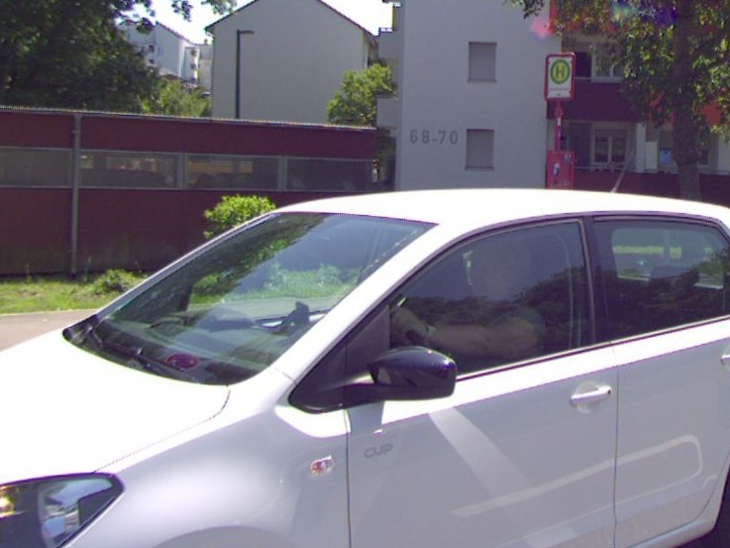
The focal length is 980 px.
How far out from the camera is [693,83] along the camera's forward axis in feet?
60.3

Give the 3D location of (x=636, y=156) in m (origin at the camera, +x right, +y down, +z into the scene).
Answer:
(8.47, -3.52, 29.70)

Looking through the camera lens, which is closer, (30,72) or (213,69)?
(30,72)

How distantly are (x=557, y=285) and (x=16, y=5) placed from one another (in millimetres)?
45666

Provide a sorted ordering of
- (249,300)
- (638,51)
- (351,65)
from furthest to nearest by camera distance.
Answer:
(351,65) → (638,51) → (249,300)

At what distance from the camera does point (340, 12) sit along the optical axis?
69.9 metres

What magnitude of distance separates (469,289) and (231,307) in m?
1.08

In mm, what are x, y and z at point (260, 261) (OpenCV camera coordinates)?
(-400, -56, 3987)

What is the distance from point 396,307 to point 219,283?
0.90 m

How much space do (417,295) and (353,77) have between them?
60555mm

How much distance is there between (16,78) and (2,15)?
2700mm

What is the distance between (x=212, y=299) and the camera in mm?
3968

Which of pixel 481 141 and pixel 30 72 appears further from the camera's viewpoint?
pixel 30 72

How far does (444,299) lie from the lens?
451 centimetres

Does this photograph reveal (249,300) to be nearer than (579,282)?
No

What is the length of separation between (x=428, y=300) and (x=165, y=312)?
1.21m

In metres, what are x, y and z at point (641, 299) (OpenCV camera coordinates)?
(1.26, 0.11, 4.36)

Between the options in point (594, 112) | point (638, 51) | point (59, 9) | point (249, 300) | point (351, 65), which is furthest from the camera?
point (351, 65)

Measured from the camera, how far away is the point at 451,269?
3.03m

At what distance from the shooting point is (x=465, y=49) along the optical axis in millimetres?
29948

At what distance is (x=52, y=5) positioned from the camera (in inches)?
1808

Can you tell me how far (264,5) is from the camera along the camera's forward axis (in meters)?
70.5

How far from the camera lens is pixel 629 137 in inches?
1204
